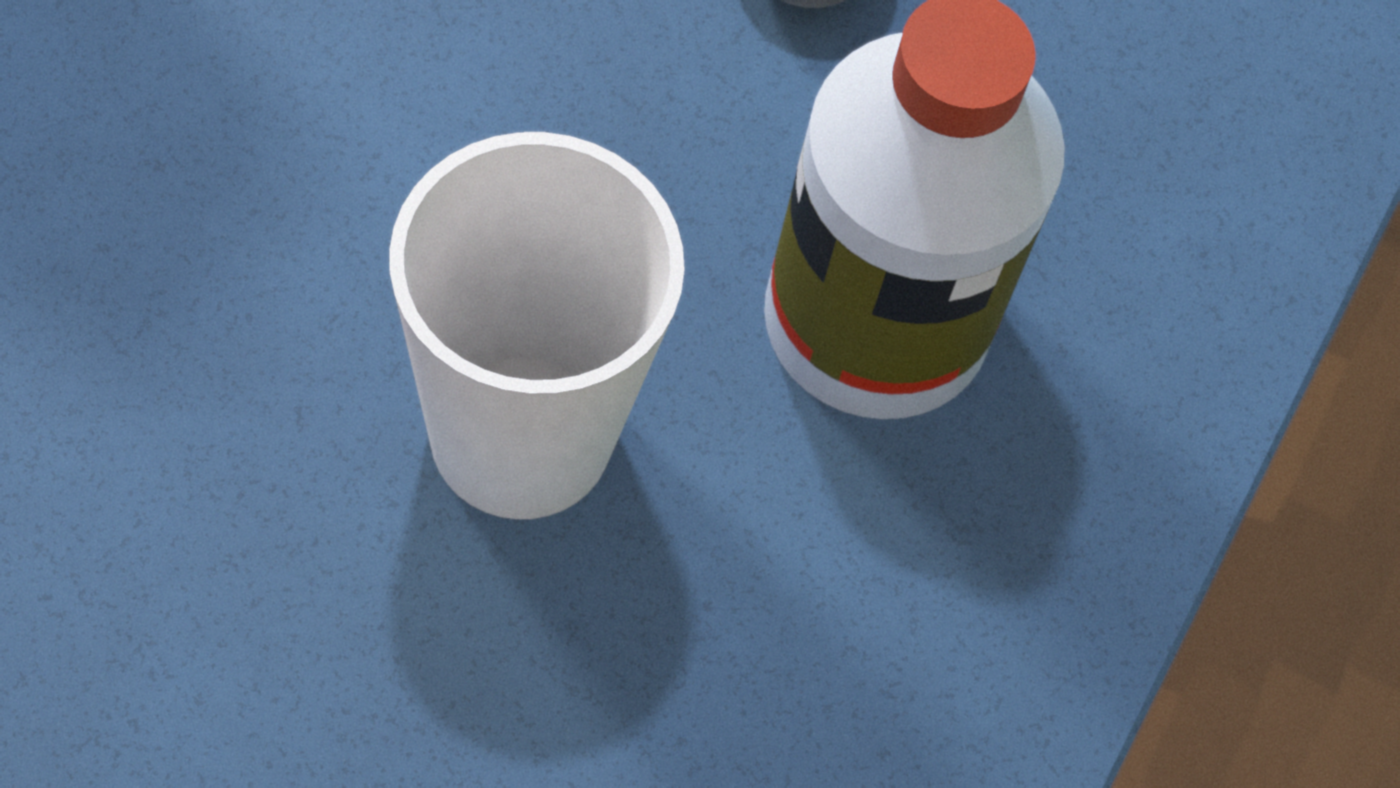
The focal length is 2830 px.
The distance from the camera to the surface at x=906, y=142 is 635 millimeters.
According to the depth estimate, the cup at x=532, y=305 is 701 millimeters from the camera.
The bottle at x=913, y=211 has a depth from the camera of 642 millimeters.
